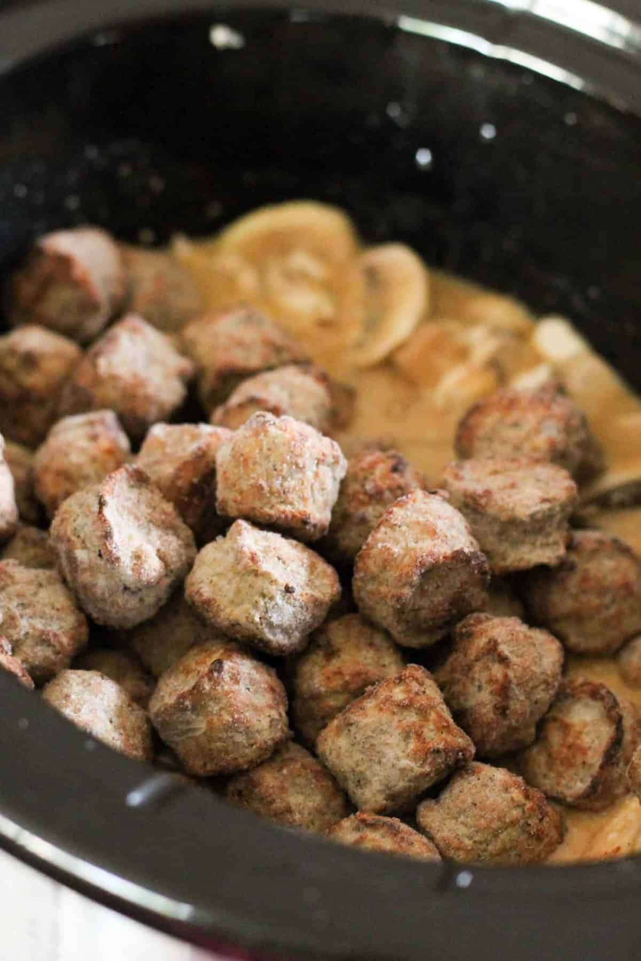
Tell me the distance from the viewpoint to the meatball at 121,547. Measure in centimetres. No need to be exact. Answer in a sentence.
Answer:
Relative to the camera, the meatball at 121,547 sits at a depth of 33 cm.
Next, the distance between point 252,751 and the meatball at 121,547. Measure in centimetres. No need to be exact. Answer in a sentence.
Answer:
The 3D distance between point 252,751 and the meatball at 121,547 comes to 4 cm.
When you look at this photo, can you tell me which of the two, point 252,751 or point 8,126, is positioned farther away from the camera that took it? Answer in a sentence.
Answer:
From the camera's viewpoint, the farther of point 252,751 and point 8,126 is point 8,126.
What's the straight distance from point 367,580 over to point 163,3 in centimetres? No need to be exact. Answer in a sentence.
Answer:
distance from point 367,580 to point 163,3 is roughly 17 cm
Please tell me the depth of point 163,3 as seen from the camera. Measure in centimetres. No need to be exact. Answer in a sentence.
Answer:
Point 163,3 lies at roughly 43 cm from the camera.
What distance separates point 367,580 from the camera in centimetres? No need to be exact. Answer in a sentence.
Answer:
In camera coordinates, point 367,580 has a depth of 34 cm.
